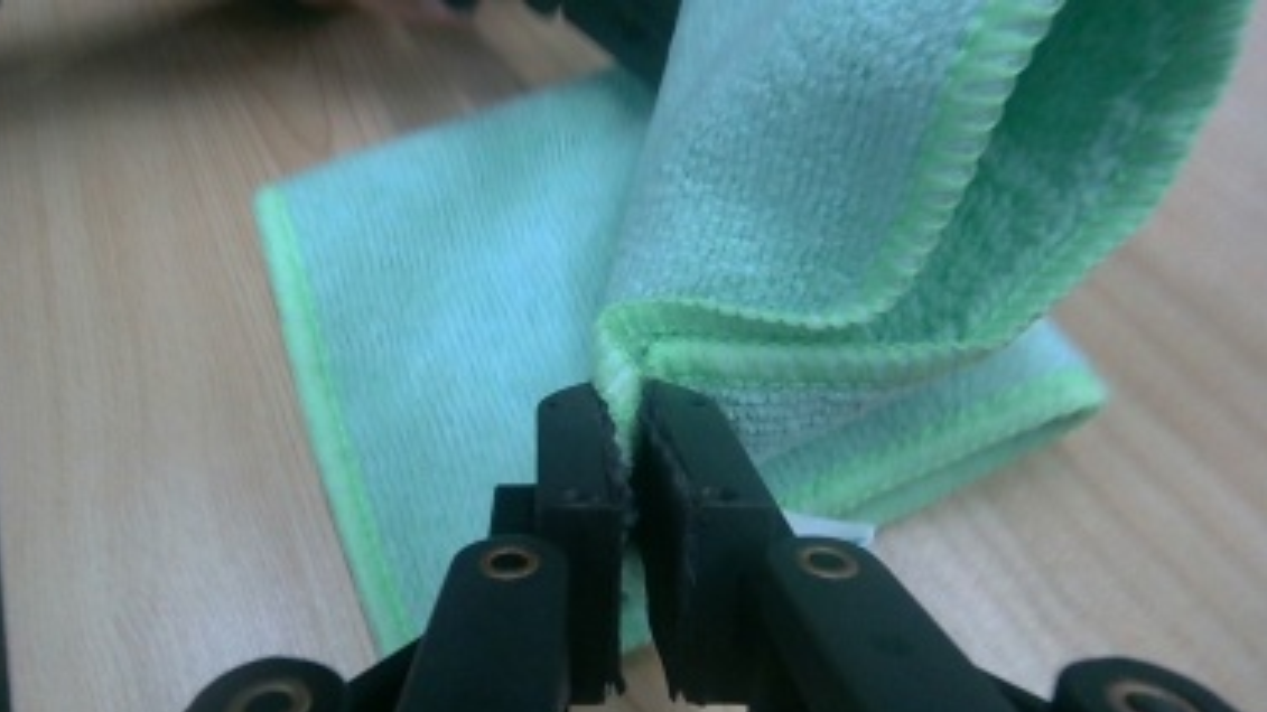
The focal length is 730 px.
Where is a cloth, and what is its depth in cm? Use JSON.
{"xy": [791, 236], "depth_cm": 9.6}
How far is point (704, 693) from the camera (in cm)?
7.7
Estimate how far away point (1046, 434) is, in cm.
12.8
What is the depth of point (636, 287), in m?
0.105
